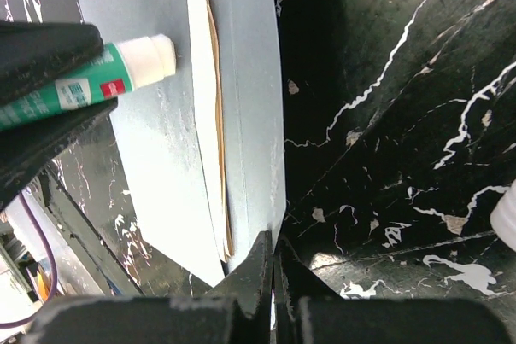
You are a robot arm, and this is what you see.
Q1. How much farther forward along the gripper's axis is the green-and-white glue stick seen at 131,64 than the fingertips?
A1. 3.9 cm.

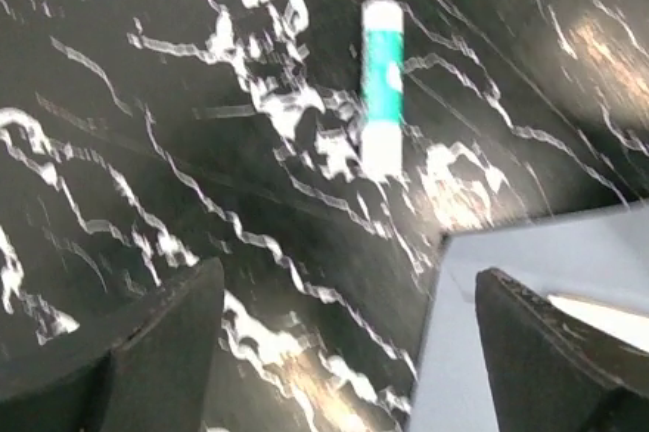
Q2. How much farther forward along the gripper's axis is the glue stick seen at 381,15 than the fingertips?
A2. 16.8 cm.

